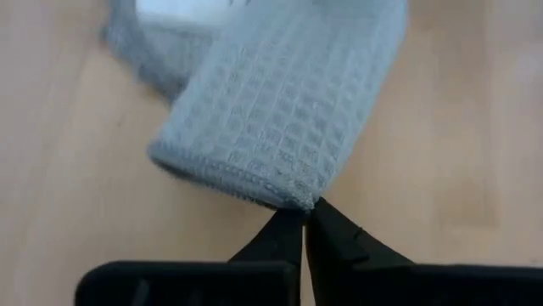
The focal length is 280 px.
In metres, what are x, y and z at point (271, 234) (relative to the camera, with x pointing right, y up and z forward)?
(-0.001, -0.020, 0.069)

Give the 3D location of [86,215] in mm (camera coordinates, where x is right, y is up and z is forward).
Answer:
(-75, -24, 109)

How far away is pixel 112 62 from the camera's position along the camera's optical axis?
123mm

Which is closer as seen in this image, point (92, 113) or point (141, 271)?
point (141, 271)

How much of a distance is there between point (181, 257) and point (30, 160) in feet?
0.235

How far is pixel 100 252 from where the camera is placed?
0.108 metres

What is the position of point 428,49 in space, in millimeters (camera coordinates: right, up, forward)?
(99, 68, 174)

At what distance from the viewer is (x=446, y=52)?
0.178 metres

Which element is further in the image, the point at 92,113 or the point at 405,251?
the point at 405,251

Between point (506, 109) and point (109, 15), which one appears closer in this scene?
point (109, 15)

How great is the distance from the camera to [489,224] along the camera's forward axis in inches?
6.29

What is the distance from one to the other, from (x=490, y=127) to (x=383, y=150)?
84 millimetres

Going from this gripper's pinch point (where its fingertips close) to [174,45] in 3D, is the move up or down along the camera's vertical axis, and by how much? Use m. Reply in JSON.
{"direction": "up", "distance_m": 0.071}

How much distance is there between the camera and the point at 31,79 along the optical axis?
114 mm

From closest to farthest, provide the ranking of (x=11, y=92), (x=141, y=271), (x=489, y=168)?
(x=141, y=271)
(x=11, y=92)
(x=489, y=168)

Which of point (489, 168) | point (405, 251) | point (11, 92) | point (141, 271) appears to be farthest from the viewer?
point (489, 168)

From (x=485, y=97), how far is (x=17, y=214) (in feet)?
0.842

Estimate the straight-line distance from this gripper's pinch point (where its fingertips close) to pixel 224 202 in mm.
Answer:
35

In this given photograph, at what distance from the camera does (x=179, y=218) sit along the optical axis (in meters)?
0.118

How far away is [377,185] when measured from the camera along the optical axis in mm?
145

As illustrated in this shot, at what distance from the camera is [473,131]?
0.560 ft

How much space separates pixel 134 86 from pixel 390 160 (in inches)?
5.30

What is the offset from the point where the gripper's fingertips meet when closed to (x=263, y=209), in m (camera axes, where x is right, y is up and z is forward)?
(-0.015, -0.006, 0.018)

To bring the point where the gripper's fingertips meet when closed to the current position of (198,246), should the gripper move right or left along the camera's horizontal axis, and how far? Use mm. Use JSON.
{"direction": "left", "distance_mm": 42}

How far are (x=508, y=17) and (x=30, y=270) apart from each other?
1.041ft

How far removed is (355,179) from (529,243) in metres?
0.121

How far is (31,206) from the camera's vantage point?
0.345ft
